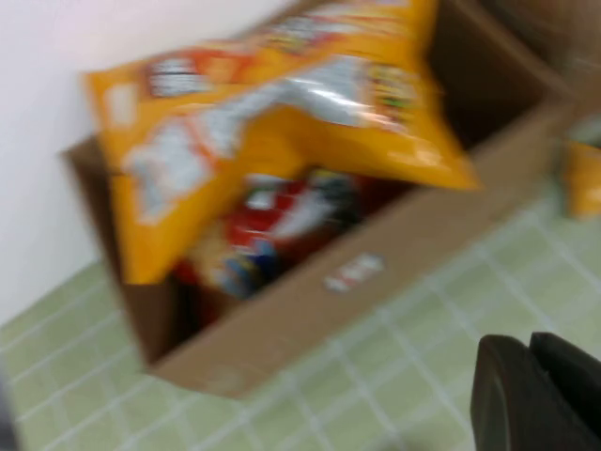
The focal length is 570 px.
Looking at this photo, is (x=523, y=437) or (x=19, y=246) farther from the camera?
(x=19, y=246)

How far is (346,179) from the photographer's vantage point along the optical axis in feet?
1.44

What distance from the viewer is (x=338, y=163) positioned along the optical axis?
1.299ft

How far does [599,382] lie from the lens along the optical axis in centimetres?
9.0

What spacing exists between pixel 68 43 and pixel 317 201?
21.7 centimetres

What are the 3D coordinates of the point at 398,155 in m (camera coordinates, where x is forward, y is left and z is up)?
(0.353, -0.063, 0.048)

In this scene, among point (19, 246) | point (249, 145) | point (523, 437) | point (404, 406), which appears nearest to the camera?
point (523, 437)

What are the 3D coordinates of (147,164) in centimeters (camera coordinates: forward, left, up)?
(37.5, 9.8, 4.5)

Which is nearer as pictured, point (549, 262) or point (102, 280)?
point (549, 262)

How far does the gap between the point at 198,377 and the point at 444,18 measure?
0.34 meters

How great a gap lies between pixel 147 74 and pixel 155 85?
17mm

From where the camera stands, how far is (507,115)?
0.44 metres

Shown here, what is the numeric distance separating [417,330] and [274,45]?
25.9 centimetres

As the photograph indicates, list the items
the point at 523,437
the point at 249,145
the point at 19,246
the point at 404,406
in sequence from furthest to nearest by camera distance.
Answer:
the point at 19,246
the point at 404,406
the point at 249,145
the point at 523,437

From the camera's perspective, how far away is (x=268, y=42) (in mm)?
404

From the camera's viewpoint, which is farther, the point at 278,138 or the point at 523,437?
the point at 278,138

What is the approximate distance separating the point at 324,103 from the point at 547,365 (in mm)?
279

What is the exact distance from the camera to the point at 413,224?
39.7 centimetres

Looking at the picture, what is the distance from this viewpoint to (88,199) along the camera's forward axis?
1.463ft

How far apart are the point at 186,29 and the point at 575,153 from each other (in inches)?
13.38

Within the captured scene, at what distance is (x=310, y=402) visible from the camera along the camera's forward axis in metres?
0.48

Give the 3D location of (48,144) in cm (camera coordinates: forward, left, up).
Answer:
(46.3, 20.1, 7.2)

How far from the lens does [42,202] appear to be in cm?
50.4
